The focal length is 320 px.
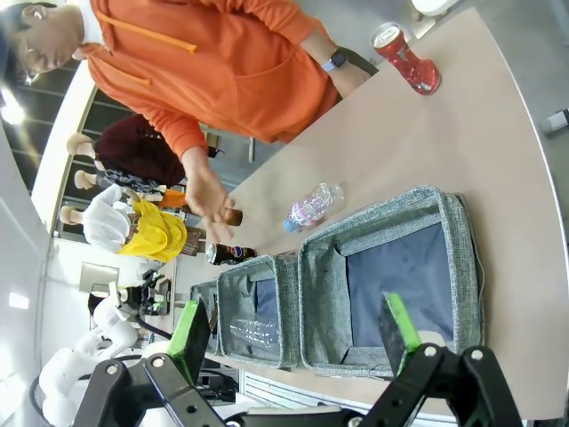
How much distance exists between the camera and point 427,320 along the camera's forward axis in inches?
15.73

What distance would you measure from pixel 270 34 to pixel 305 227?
43.7 cm

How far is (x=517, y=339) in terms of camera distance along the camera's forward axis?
28.6cm

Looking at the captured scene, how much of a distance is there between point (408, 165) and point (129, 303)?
35.99 inches

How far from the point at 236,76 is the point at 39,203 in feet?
19.046

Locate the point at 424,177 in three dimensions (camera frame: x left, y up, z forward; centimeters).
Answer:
(-21.0, 6.4, 45.2)

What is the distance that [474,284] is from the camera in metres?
0.312

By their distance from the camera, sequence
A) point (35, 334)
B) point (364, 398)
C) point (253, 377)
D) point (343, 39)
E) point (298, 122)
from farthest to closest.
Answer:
point (35, 334), point (343, 39), point (253, 377), point (298, 122), point (364, 398)

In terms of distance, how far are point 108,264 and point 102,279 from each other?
32.6 cm

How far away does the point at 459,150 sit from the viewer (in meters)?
0.401

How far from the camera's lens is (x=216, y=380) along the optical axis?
7.577ft

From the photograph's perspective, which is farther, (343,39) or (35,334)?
(35,334)

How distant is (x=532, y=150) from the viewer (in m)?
0.304

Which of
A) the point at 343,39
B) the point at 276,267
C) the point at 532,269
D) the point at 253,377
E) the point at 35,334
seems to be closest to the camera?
the point at 532,269

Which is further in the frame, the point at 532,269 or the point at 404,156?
the point at 404,156

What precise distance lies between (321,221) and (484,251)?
0.358 meters

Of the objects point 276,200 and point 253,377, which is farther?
point 253,377

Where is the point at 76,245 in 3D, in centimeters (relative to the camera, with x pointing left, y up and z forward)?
(395.5, -49.4, 517.5)

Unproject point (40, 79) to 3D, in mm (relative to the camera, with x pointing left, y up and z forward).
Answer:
(4774, 2729, 4525)

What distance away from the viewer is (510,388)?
0.274 m

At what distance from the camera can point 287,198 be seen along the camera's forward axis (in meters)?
0.792

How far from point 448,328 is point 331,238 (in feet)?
0.812

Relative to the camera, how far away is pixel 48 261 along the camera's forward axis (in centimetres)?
472.6
